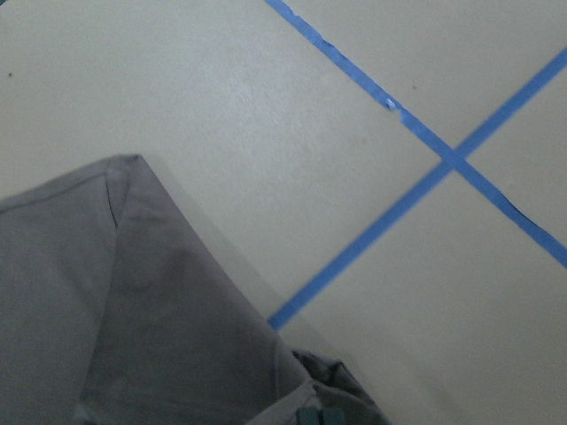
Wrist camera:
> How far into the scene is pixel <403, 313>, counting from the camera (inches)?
10.3in.
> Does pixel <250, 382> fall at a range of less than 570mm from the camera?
Yes.
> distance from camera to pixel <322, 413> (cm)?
15.5cm.
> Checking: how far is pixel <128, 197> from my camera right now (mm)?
314mm.
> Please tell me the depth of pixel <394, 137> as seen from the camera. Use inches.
11.6in.
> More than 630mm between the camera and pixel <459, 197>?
No.
